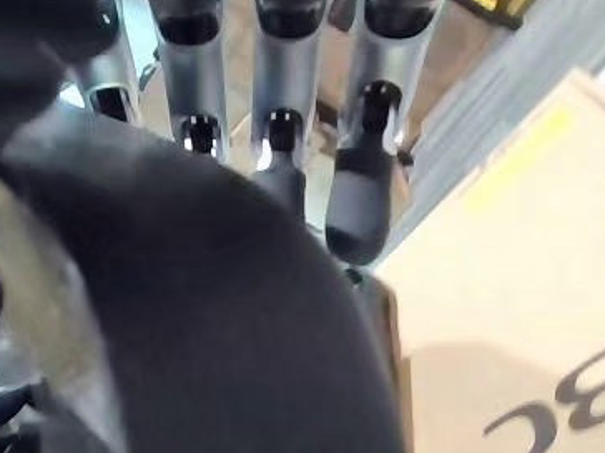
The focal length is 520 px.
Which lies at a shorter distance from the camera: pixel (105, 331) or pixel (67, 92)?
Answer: pixel (105, 331)
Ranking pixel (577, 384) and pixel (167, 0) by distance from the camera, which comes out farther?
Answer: pixel (577, 384)
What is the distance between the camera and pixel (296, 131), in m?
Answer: 0.141 m
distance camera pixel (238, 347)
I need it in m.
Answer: 0.080 m
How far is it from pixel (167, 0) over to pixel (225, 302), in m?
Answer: 0.057 m
